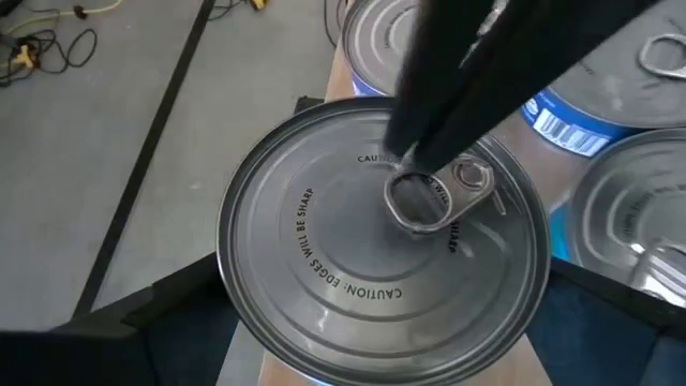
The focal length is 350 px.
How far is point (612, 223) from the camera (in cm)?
12.6
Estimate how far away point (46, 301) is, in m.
1.285
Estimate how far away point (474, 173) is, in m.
0.086
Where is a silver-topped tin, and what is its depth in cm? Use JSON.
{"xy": [387, 232], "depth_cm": 8.4}
